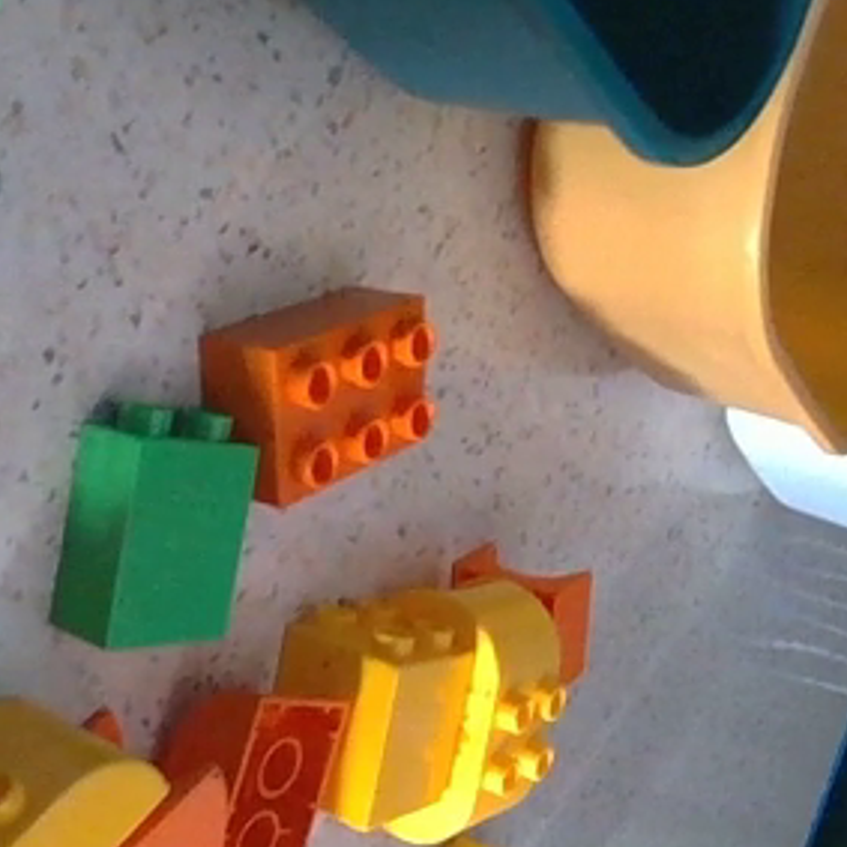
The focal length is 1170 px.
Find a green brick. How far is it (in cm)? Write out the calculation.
Location: (166, 489)
Endpoints: (135, 646), (175, 407)
Size in the image = √((175 − 135)² + (646 − 407)²) = 242 px
True size ≈ 4.5 cm
Distance from the camera = focal length × true size ÷ size in the image = 1170 × 4.5 ÷ 242 = 21.8 cm
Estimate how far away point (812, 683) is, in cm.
63.3
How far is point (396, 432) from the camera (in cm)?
24.3
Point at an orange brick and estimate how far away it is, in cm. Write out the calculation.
Location: (318, 378)
Endpoints: (299, 305), (354, 470)
Size in the image = √((354 − 299)² + (470 − 305)²) = 174 px
True size ≈ 3.4 cm
Distance from the camera = focal length × true size ÷ size in the image = 1170 × 3.4 ÷ 174 = 22.9 cm
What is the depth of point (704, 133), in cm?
21.2
